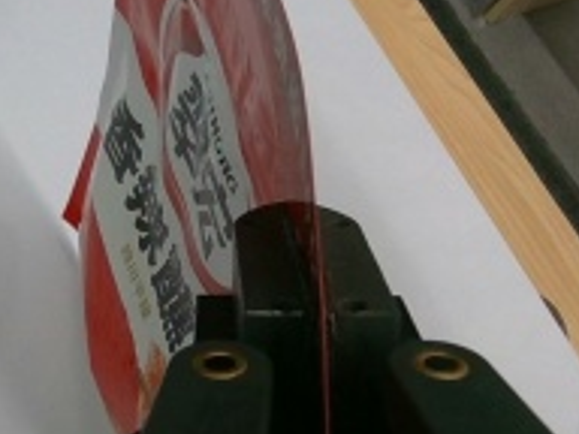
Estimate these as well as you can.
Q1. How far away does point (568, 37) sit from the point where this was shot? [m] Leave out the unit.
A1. 1.665

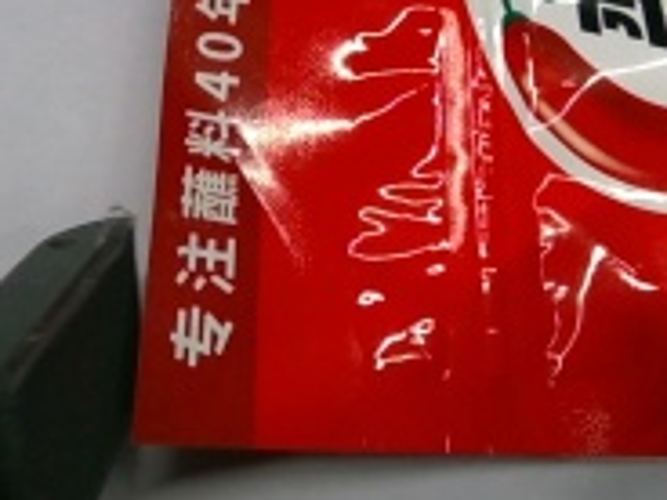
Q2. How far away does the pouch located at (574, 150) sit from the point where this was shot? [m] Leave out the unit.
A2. 0.114

